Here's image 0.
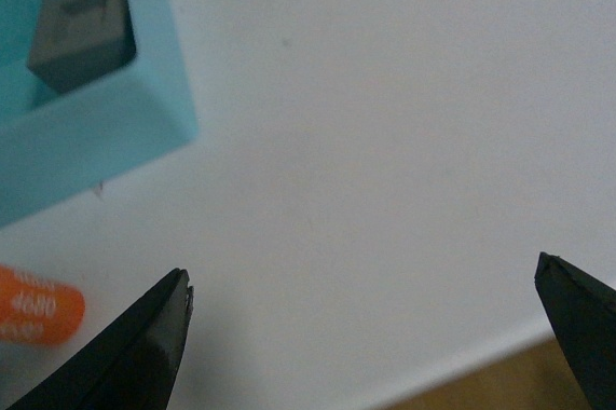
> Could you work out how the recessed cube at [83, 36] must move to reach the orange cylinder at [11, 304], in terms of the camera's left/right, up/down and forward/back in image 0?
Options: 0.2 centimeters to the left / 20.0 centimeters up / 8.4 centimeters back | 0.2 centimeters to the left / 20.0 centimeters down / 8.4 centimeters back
0.2 centimeters to the left / 20.0 centimeters down / 8.4 centimeters back
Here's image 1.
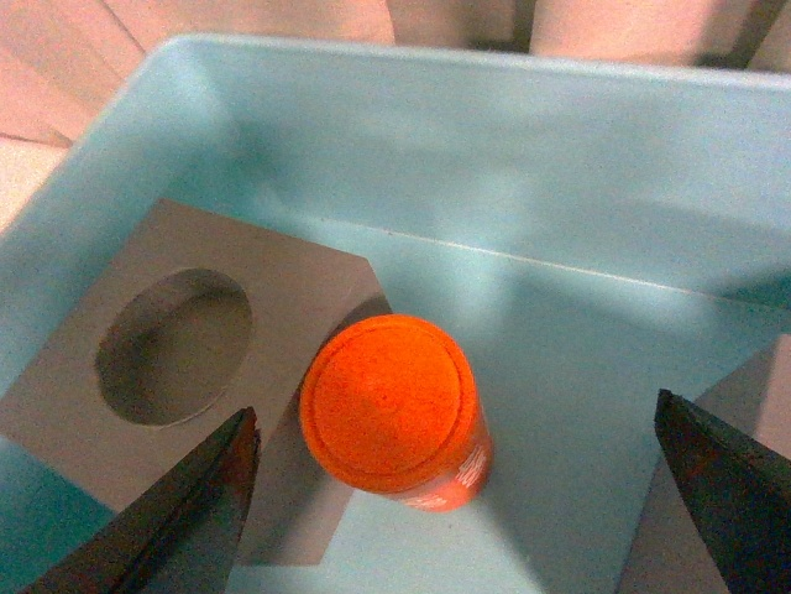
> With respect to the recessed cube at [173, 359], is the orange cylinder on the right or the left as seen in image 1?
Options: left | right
right
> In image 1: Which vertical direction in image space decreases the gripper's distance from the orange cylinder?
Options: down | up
down
